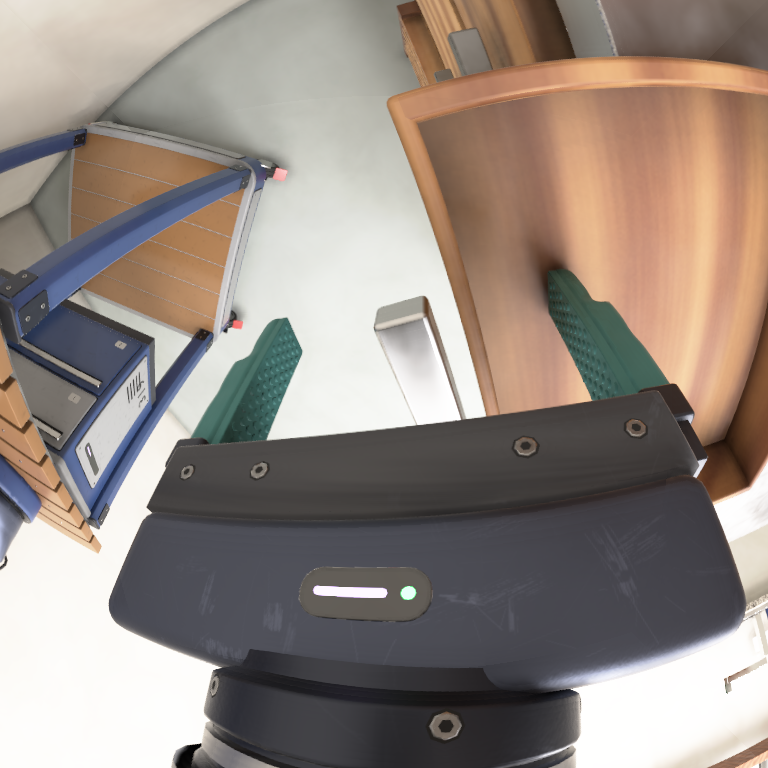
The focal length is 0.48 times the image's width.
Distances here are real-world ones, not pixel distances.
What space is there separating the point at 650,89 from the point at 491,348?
0.13 m

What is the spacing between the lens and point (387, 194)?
0.86m

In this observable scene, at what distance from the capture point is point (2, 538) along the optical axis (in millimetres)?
292

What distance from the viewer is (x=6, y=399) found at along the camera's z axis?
221 mm

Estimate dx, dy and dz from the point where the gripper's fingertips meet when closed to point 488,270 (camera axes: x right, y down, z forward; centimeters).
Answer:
(2.7, -1.4, -1.5)

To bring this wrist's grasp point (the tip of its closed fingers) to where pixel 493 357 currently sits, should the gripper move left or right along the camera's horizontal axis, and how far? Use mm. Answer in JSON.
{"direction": "right", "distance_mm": 36}

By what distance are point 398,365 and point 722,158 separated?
16.3 cm

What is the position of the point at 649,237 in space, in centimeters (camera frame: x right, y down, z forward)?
(10.8, -6.0, 11.4)

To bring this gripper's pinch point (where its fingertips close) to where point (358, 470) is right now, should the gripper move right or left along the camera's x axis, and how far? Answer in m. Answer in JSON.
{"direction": "left", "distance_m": 0.018}

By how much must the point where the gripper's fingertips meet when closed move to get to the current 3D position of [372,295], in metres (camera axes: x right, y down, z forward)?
(-0.047, -0.230, 0.908)

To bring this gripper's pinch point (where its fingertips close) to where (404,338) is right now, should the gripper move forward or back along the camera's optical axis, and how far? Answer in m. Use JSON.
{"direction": "back", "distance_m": 0.037}

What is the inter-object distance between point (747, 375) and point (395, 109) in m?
0.24

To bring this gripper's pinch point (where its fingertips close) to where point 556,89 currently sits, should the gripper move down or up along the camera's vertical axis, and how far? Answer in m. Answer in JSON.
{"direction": "up", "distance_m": 0.037}

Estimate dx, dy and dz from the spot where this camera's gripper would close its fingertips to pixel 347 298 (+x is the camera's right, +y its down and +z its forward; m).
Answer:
(-0.122, -0.225, 0.920)

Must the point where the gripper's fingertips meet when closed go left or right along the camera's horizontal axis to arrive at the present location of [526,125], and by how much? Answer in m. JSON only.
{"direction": "right", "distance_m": 0.035}

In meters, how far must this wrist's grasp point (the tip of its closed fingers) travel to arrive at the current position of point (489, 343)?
0.04

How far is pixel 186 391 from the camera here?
54.56 inches

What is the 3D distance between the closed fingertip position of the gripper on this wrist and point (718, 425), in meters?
0.22

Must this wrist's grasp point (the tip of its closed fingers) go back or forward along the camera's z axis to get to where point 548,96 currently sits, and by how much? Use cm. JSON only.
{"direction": "back", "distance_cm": 6.1}

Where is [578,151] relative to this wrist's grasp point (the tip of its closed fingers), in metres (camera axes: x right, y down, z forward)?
(0.055, -0.052, -0.051)
